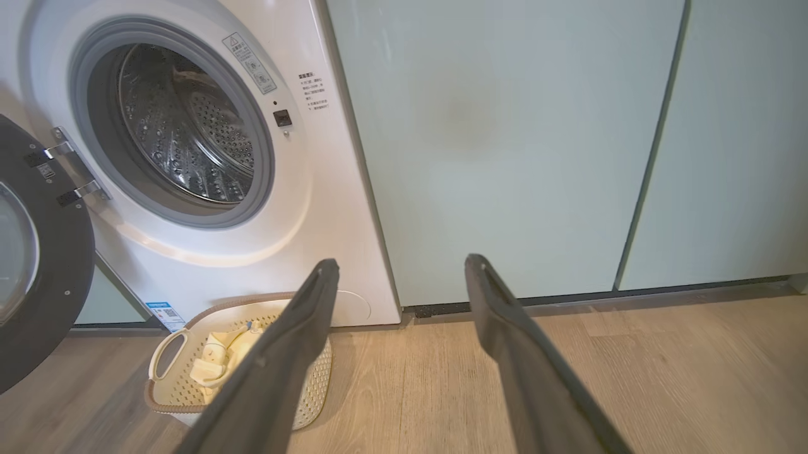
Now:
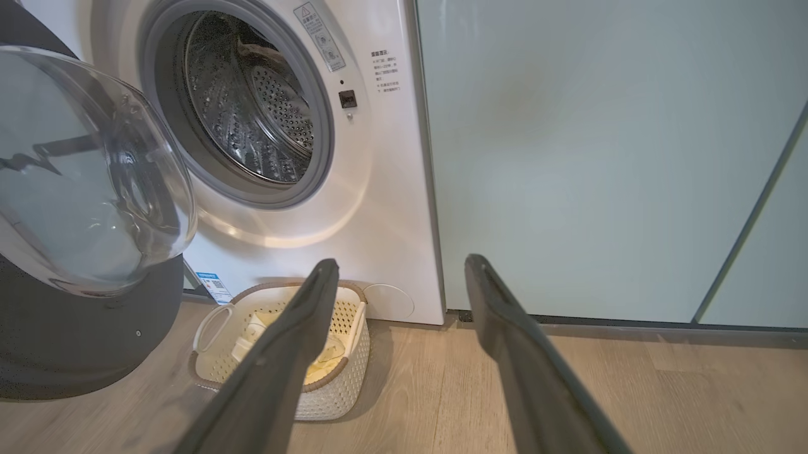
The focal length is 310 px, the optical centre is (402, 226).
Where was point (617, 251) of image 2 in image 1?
[539, 234]
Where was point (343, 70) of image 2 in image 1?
[275, 92]
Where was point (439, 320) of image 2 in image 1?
[396, 319]
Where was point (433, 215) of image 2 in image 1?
[375, 219]
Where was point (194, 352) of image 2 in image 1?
[151, 380]
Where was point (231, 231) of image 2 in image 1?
[178, 255]
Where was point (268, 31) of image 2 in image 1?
[199, 60]
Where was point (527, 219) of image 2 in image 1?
[458, 214]
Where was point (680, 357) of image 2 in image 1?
[609, 323]
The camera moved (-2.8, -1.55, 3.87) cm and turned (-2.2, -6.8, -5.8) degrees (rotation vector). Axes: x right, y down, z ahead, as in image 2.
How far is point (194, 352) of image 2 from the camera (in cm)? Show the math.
In image 1: (151, 380)
Lens distortion: too large to triangulate
Depth by eye ≈ 50.9 cm
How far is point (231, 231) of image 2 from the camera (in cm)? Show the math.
In image 1: (178, 255)
Lens distortion: small
With the camera's turn undone = (178, 255) rotated by (2.2, 6.8, 5.8) degrees = (229, 222)
Disparity in y = 222 - 231 = -9 px, too small to triangulate
Depth by eye ≈ 60.4 cm
